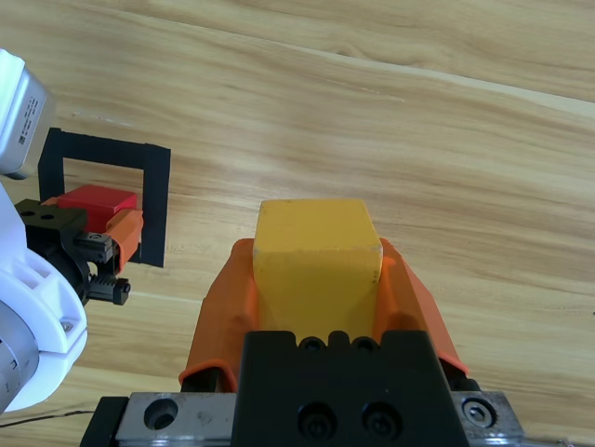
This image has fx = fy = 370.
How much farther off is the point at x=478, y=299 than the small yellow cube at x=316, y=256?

I'd say 216 millimeters.

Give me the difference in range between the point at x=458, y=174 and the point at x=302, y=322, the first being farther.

My estimate is 164 millimeters.

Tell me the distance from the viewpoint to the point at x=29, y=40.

251 millimeters or so.

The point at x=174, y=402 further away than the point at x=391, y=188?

no

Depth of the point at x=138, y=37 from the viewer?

It's roughly 252 millimeters from the lens.

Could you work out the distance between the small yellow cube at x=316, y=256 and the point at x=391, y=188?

It's about 196 millimeters.

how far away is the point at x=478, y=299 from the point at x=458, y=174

Approximately 121 millimeters.

